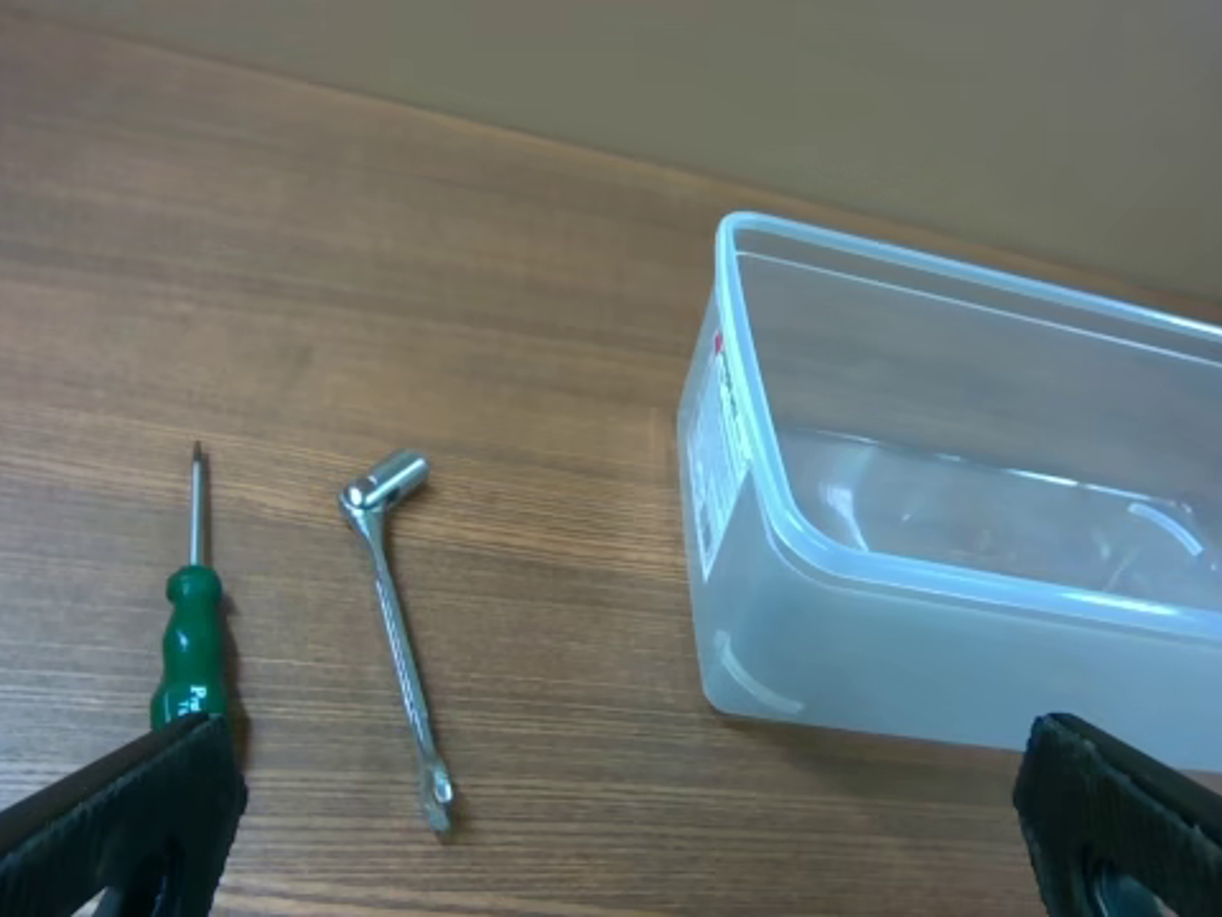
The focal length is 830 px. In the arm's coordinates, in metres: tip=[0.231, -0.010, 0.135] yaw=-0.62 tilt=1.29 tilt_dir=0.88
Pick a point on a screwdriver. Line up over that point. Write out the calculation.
Screwdriver: pixel (189, 691)
Where the gripper would land: below the image
Error right in the image ≈ -0.088 m
Error up in the image ≈ 0.072 m
Image right, in the arm's axes = (cos(yaw), sin(yaw)) = (cos(-0.62), sin(-0.62)) = (0.814, -0.581)
Image up, in the arm's axes = (-sin(yaw), cos(yaw)) = (0.581, 0.814)
Move = error right * image right + error up * image up = -0.088 * (0.814, -0.581) + 0.072 * (0.581, 0.814) = (-0.030, 0.110) m
Target = tip + move = (0.231, -0.010) + (-0.030, 0.110) = (0.201, 0.100) m
Distance to move = sqrt((-0.030)^2 + 0.110^2) = 0.114 m
Lined up already (within 0.02 m)? 0.114 >= 0.02, so no
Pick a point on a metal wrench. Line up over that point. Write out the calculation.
Metal wrench: pixel (393, 480)
Where the gripper would land: below the image
Error right in the image ≈ -0.054 m
Error up in the image ≈ 0.169 m
Image right, in the arm's axes = (cos(yaw), sin(yaw)) = (cos(-0.62), sin(-0.62)) = (0.814, -0.581)
Image up, in the arm's axes = (-sin(yaw), cos(yaw)) = (0.581, 0.814)
Move = error right * image right + error up * image up = -0.054 * (0.814, -0.581) + 0.169 * (0.581, 0.814) = (0.054, 0.169) m
Target = tip + move = (0.231, -0.010) + (0.054, 0.169) = (0.285, 0.159) m
Distance to move = sqrt(0.054^2 + 0.169^2) = 0.177 m
Lined up already (within 0.02 m)? 0.177 >= 0.02, so no
